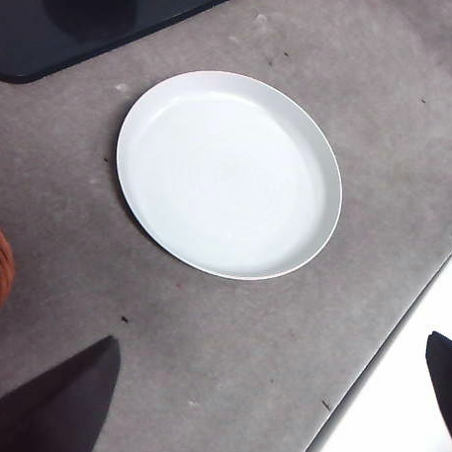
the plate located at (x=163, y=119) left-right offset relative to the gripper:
Left 3.6 in.
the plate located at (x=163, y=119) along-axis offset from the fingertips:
10.7 in.
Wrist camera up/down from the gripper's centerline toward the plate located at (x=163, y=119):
Up.
